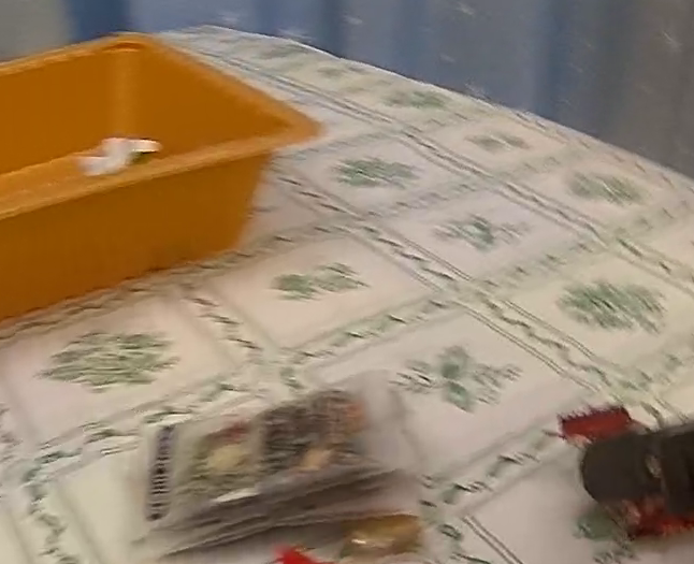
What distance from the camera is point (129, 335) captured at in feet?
1.048

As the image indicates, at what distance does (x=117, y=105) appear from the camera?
48.5 cm

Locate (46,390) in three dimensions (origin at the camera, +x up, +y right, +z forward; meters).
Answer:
(-0.039, -0.113, 0.286)

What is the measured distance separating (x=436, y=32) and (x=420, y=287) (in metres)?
0.734

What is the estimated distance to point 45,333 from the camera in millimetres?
320

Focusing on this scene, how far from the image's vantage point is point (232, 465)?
0.726ft

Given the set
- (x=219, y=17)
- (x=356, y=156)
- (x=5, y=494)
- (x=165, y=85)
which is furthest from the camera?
(x=219, y=17)

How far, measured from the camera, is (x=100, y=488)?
0.243m

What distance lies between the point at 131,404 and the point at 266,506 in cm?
9.0

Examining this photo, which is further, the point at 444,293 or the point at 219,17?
the point at 219,17

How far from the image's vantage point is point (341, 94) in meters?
0.591

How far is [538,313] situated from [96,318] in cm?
18.9

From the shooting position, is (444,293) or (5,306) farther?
(444,293)

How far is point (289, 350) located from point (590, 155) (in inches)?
11.43

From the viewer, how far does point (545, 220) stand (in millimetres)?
419

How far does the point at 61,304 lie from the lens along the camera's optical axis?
0.338 m

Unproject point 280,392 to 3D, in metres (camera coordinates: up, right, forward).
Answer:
(-0.040, -0.024, 0.288)
